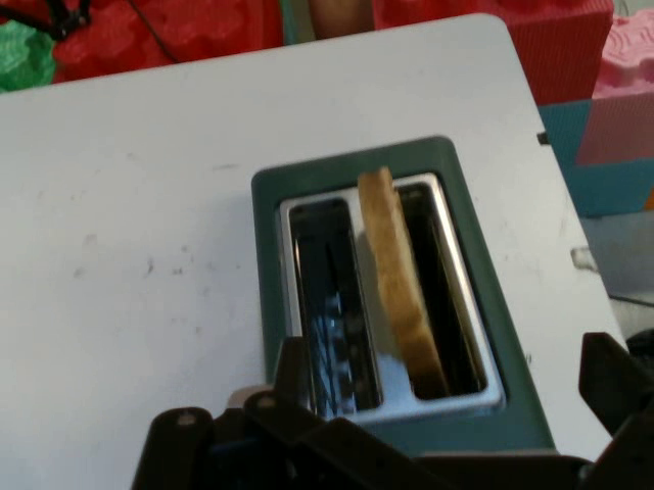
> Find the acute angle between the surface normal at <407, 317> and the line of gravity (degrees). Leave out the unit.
72
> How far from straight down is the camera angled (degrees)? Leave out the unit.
35
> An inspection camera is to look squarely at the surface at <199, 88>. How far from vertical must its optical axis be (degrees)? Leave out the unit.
0
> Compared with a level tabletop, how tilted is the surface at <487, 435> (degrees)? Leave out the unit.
3
